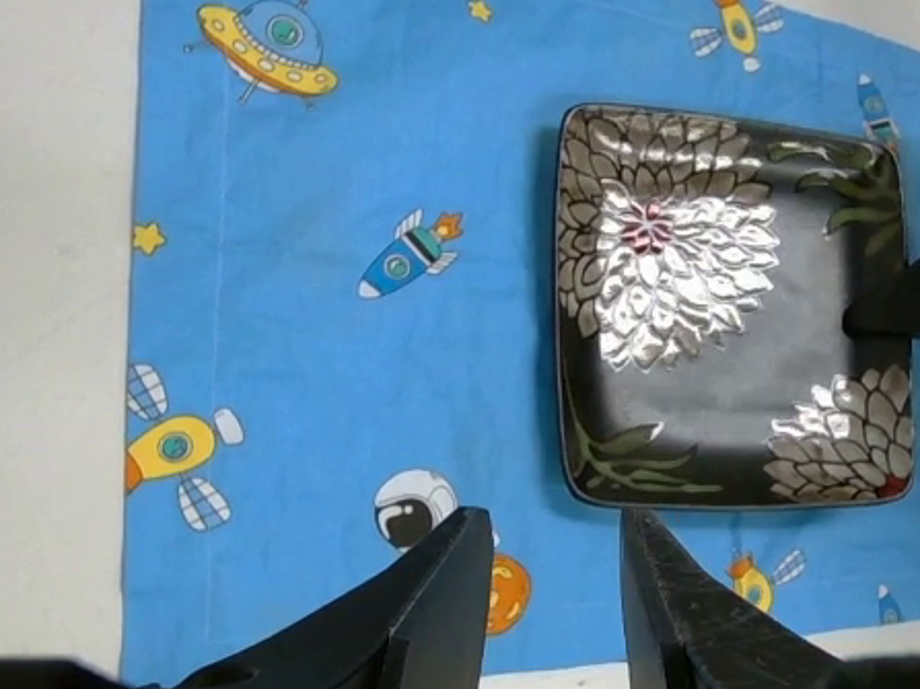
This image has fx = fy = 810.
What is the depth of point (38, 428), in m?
0.284
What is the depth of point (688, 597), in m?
0.098
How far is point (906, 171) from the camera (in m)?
0.495
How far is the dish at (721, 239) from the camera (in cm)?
41.1
